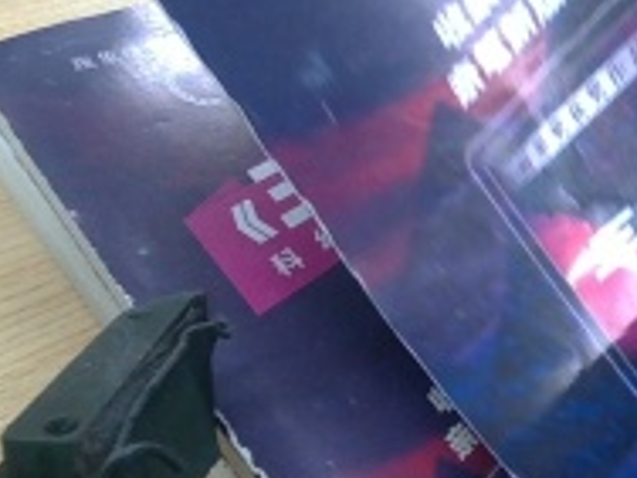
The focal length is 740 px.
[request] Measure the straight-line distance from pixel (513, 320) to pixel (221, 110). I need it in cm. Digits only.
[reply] 7.2
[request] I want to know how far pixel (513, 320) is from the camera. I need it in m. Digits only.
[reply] 0.108
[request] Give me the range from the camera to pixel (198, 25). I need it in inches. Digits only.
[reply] 4.1
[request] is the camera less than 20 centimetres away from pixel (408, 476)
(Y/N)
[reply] Y
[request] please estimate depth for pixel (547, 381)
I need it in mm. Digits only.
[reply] 108
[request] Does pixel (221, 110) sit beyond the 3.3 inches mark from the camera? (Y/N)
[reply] Y
